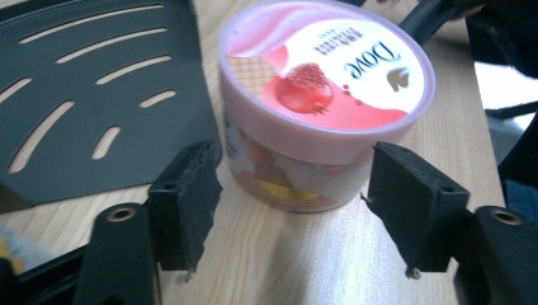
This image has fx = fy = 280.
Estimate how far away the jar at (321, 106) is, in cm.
11.3
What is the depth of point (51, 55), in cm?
20.6
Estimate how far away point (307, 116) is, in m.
0.101
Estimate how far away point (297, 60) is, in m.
0.118
